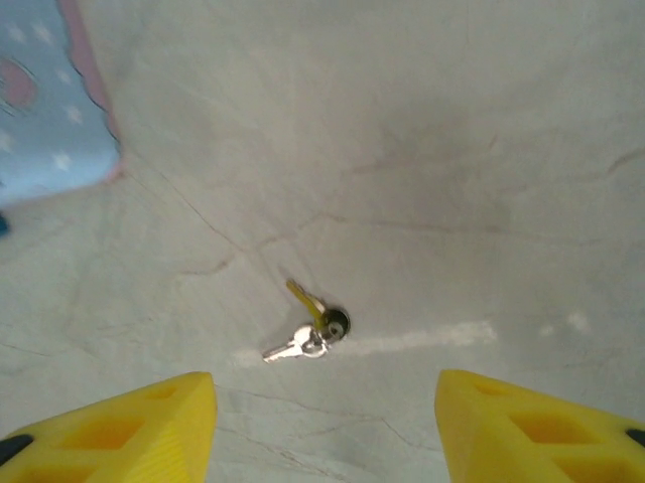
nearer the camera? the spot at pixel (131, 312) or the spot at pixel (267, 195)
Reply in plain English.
The closer one is the spot at pixel (267, 195).
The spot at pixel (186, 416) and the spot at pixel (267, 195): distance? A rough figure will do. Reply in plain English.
Close to 0.09 m.
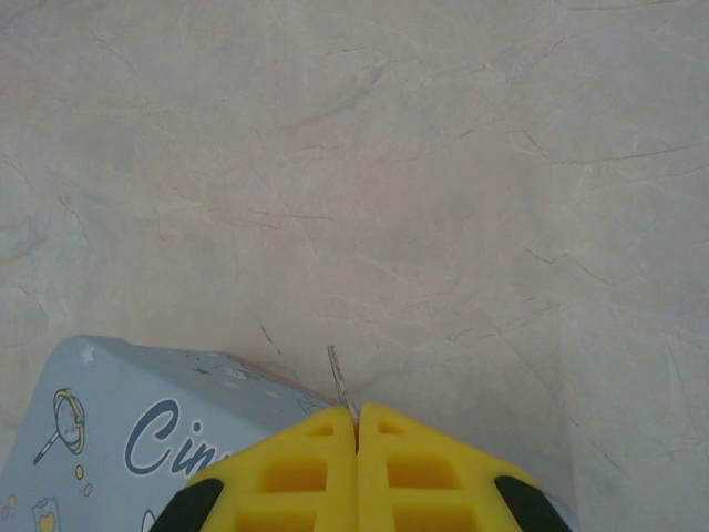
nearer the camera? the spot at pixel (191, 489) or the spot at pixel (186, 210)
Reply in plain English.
The closer one is the spot at pixel (191, 489).
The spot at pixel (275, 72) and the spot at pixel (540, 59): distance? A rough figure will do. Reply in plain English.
Close to 0.14 m.
